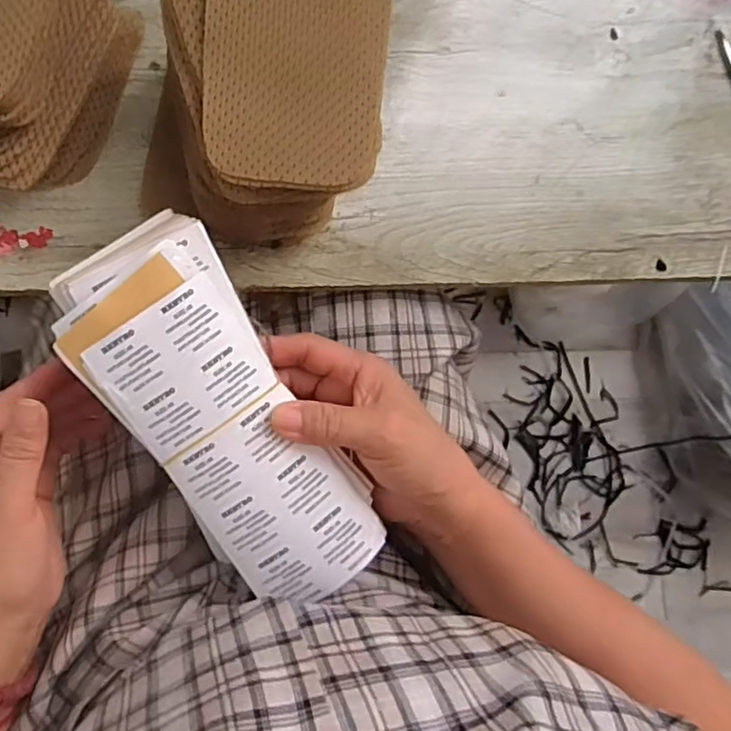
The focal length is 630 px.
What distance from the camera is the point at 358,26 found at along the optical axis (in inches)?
12.55

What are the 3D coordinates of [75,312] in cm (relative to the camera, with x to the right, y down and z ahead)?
(-14.4, -2.6, 28.6)

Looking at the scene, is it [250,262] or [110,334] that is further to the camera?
[250,262]

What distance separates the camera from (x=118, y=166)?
37.0 centimetres

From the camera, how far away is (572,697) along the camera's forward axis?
0.281m

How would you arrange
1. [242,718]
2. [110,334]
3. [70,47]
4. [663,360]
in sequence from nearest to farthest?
[242,718] < [110,334] < [70,47] < [663,360]

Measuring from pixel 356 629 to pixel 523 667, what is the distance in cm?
6.9

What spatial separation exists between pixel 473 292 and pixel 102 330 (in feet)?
2.636

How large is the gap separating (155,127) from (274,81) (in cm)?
10.9

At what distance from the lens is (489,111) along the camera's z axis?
0.441 metres

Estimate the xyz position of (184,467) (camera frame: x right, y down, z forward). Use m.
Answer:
(-0.094, 0.051, 0.309)

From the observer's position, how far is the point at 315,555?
33.9 centimetres

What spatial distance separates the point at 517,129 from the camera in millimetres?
443

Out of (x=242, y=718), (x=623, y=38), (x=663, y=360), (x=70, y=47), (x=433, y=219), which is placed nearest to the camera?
(x=242, y=718)

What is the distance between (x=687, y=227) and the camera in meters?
0.470

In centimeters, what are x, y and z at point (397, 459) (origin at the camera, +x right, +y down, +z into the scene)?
(1.2, 4.6, 33.0)

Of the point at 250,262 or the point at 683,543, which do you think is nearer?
the point at 250,262

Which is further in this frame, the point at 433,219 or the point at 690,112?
the point at 690,112

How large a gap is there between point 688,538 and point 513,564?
824 millimetres

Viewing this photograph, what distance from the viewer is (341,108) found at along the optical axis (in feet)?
1.030

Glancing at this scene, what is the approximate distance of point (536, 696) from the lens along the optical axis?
0.860 feet

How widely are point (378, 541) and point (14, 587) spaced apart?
188mm

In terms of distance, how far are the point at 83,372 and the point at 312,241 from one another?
172 millimetres
